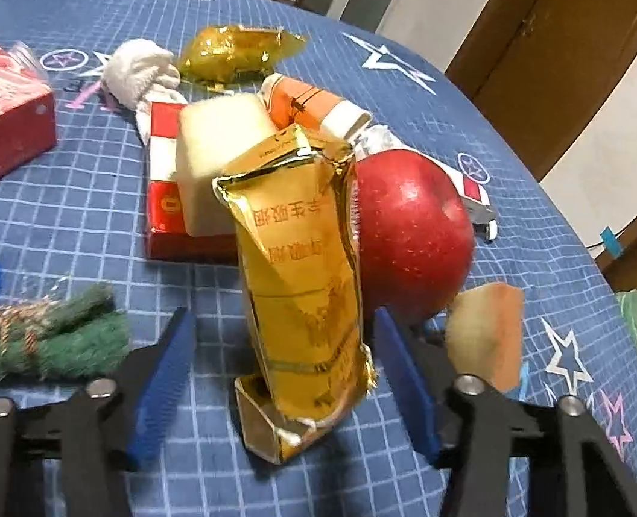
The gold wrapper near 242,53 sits 23 cm from the camera.
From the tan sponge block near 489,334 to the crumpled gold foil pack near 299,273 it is 9 cm.
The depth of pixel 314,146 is 9 cm.
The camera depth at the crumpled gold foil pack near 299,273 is 9 cm.
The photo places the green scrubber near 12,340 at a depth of 9 cm.
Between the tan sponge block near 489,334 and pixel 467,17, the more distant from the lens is pixel 467,17.
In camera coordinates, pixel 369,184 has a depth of 13 cm.
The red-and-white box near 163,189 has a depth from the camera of 14 cm.
